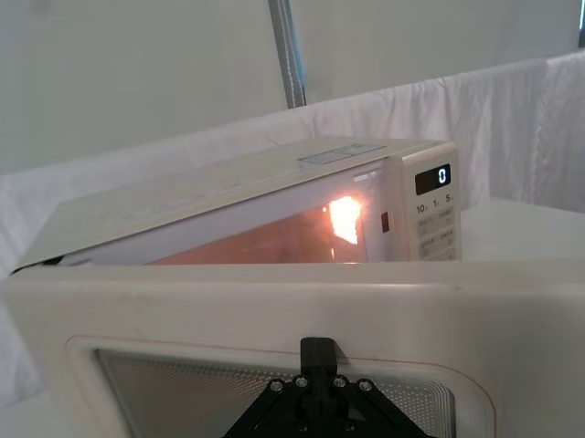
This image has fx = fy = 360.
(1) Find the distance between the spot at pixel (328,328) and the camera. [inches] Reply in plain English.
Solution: The estimated depth of the spot at pixel (328,328) from the camera is 6.7 inches.
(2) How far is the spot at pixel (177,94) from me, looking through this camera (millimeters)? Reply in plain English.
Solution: From where the picture was taken, the spot at pixel (177,94) is about 810 millimeters away.
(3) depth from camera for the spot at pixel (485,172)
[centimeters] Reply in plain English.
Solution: In camera coordinates, the spot at pixel (485,172) has a depth of 93.9 centimeters.
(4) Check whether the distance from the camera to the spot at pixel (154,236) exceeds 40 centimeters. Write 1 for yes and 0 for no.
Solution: 0
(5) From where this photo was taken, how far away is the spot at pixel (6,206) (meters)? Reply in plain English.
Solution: The distance between the lens and the spot at pixel (6,206) is 0.504 meters.
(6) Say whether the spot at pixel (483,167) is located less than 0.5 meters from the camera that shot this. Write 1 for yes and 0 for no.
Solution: 0
